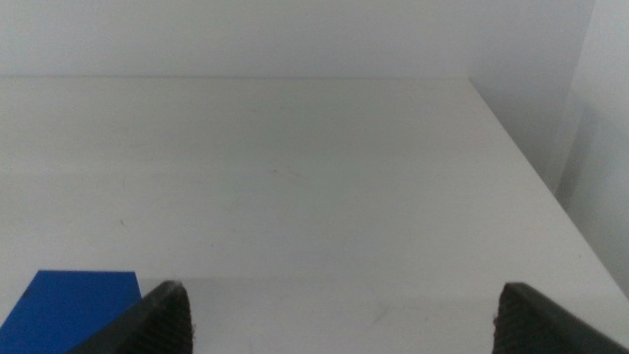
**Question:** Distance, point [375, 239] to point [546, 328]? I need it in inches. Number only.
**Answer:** 10.9

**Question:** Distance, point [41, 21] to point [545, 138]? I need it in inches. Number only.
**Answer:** 25.7

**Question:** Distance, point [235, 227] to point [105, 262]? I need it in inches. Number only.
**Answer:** 3.6

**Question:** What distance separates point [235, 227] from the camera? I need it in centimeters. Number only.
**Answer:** 37.7

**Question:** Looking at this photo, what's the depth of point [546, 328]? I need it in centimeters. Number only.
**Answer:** 9.4

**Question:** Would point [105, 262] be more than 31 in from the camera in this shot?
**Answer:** nope

